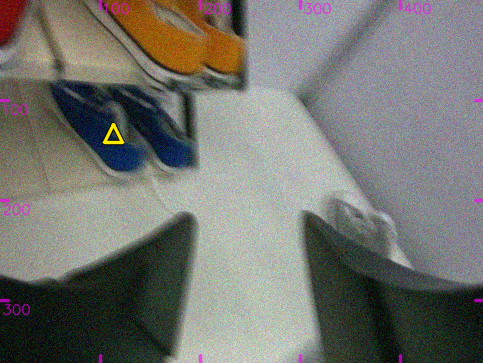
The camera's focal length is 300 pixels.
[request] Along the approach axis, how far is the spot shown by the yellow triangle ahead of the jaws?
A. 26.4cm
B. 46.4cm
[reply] A.
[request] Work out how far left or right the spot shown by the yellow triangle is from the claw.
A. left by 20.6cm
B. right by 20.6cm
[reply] A.
